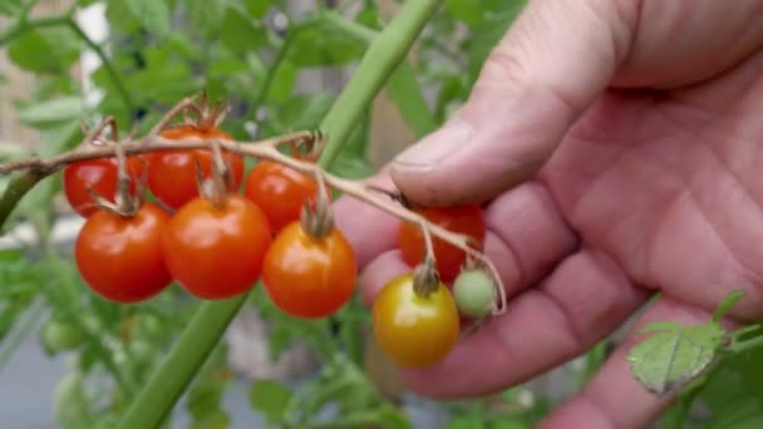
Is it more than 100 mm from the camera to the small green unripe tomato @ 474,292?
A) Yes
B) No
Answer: A
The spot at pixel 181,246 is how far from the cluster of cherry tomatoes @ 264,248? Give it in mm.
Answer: 21 mm
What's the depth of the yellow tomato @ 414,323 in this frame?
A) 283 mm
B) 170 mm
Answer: A
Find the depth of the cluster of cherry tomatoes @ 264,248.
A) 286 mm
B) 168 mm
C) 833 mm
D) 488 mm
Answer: A
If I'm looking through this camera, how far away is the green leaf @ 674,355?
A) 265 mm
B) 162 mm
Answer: A
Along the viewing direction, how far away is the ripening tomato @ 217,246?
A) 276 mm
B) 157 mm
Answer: A
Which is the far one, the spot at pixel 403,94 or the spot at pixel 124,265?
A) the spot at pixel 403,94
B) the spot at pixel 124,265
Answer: A
